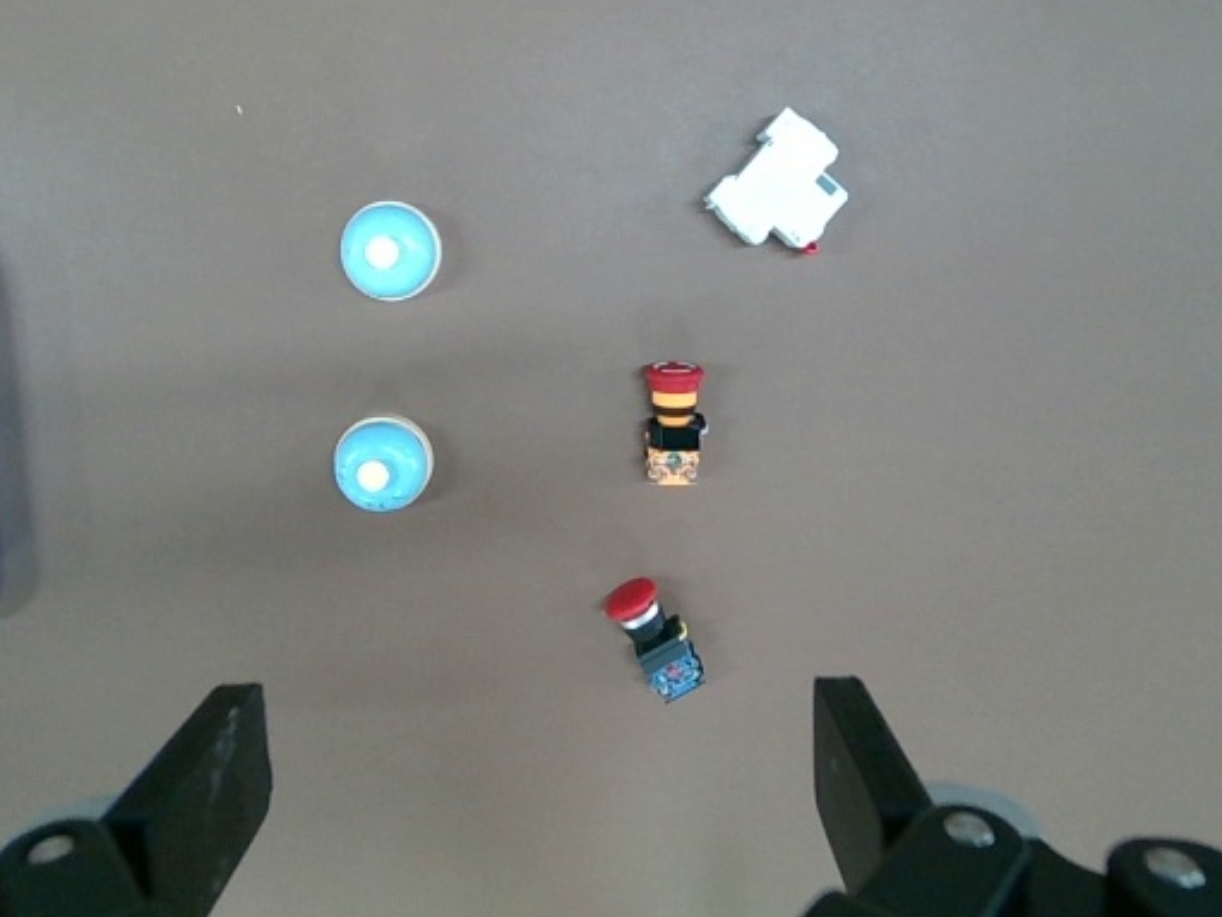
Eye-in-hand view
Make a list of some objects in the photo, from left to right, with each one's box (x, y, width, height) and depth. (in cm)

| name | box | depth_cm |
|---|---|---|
| blue round cup | [334, 415, 101, 96] | 58.7 |
| blue round cup | [341, 202, 101, 100] | 56.6 |
| small toy figure | [605, 579, 101, 124] | 62.2 |
| small toy figure | [643, 362, 65, 123] | 60.2 |
| white toy car | [703, 108, 147, 142] | 57.5 |

